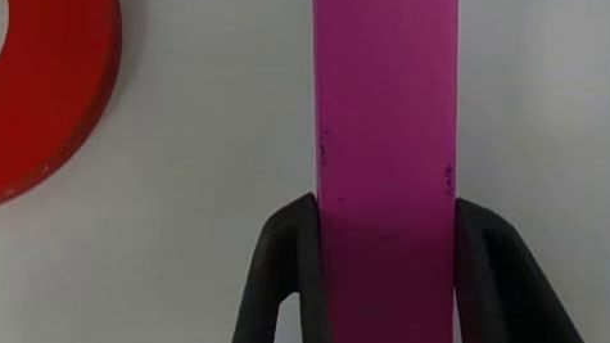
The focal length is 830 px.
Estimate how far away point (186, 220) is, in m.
0.152
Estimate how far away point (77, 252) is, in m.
0.150
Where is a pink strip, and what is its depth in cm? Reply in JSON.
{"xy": [385, 66], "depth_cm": 11.3}
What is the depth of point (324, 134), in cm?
11.5
